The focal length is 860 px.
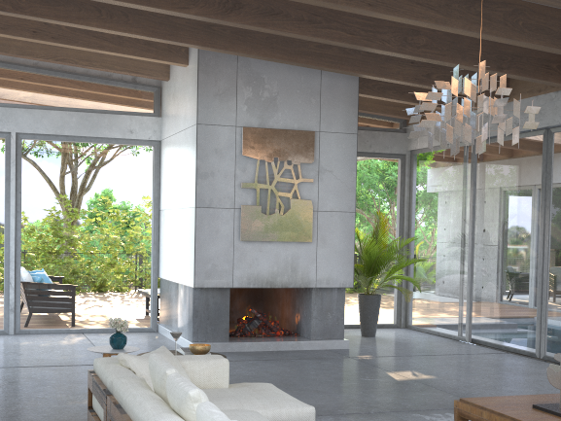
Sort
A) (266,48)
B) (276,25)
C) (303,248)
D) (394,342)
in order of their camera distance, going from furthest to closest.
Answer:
1. (394,342)
2. (303,248)
3. (266,48)
4. (276,25)

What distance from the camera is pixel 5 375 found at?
8224 millimetres

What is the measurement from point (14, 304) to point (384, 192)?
5.68 metres

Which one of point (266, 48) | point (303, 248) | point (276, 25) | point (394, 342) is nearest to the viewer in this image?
point (276, 25)

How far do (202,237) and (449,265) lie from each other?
12.8ft

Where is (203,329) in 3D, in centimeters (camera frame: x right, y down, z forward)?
(-92, 142, 1024)

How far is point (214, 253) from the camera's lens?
33.4 feet

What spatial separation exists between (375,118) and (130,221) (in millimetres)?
4033

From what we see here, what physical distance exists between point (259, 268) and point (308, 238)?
72 centimetres

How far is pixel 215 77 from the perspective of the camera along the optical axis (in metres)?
10.2

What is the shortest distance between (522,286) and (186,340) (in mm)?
4195

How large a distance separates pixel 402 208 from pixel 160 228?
379cm

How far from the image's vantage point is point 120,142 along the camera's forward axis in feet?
39.1

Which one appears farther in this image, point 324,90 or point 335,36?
point 324,90

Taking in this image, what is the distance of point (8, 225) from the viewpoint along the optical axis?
11.4 m

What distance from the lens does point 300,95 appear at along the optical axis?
34.6 feet

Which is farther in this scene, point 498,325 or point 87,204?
point 87,204

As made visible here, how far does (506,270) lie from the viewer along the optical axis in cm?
1099

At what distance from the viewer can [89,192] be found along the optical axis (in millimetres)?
11816

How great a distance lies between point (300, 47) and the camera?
991cm

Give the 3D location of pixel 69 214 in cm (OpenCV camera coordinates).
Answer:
(-287, 6, 1172)

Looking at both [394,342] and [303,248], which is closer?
[303,248]

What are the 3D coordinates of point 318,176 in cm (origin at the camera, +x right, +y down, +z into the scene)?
(46, -41, 1061)
